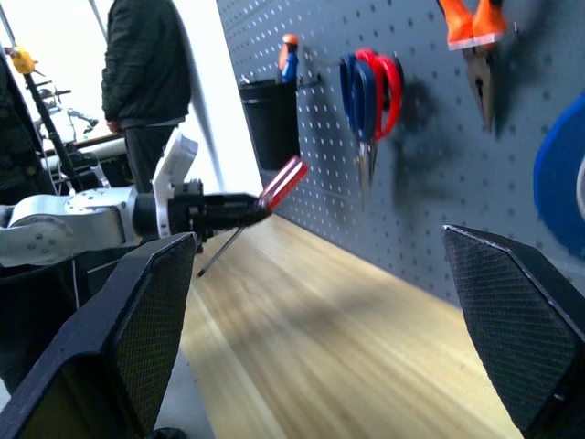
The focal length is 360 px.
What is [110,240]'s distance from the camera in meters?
0.376

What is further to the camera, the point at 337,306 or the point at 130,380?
the point at 337,306

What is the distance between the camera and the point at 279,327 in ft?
1.528

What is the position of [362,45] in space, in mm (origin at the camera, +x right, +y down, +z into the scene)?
(80, -188, 386)

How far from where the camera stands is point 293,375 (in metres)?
0.387

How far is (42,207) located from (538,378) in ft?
1.343

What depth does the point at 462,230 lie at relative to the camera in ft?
0.308

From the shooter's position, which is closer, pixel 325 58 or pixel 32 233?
pixel 32 233

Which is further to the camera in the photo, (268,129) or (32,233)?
(268,129)

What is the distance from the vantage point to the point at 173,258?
8.4 centimetres

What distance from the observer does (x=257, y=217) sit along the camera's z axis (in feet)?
1.319

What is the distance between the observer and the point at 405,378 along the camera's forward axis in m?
0.347

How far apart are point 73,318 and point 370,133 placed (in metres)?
0.340

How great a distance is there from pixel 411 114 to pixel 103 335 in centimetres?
36.2

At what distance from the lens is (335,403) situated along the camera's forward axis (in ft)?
1.120

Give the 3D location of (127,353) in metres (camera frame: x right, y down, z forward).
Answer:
(-0.027, 0.023, 0.061)

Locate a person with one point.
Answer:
(146,83)

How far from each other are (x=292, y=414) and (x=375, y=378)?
3.46 inches
